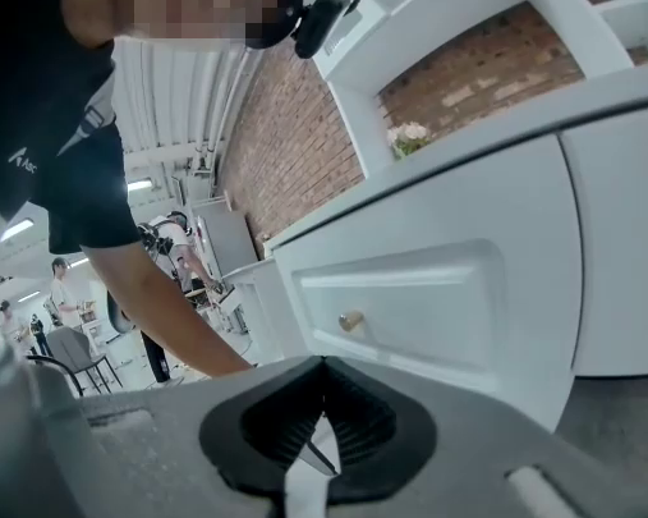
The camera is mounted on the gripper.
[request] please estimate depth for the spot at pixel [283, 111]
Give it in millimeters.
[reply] It's 1247 millimeters away.
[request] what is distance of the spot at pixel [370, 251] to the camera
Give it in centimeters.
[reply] About 17.2 centimeters.
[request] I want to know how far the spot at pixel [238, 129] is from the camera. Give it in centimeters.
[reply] Approximately 196.7 centimeters.
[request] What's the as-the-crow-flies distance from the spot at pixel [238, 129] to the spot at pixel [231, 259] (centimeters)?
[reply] approx 160.5 centimeters
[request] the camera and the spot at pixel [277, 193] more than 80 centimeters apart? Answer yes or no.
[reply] Yes.
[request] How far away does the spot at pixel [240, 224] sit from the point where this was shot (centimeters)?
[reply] Approximately 238.4 centimeters.
